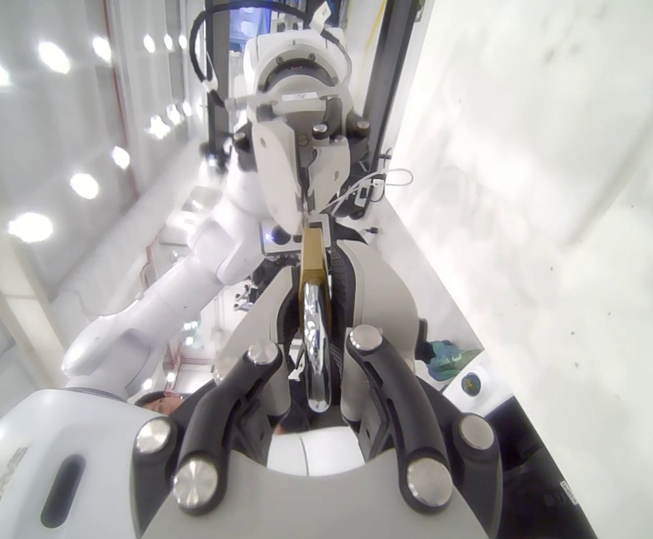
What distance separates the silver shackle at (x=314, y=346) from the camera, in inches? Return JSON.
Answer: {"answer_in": 4.2}
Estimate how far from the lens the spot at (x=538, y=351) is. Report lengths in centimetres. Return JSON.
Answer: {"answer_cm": 23.4}
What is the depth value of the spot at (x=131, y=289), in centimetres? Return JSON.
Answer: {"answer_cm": 446.1}
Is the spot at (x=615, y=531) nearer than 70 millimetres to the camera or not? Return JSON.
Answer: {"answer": false}
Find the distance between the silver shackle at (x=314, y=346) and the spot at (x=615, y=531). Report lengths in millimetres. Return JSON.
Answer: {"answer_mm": 221}
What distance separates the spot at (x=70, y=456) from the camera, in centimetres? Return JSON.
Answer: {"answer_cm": 30.7}
